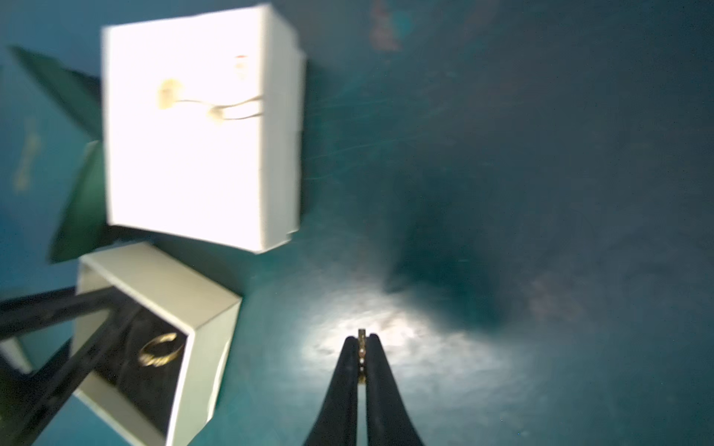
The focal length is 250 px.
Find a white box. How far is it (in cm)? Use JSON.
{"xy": [204, 157], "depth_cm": 10.5}
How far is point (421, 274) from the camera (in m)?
0.118
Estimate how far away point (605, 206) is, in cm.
9.6
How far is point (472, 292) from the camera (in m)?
0.112
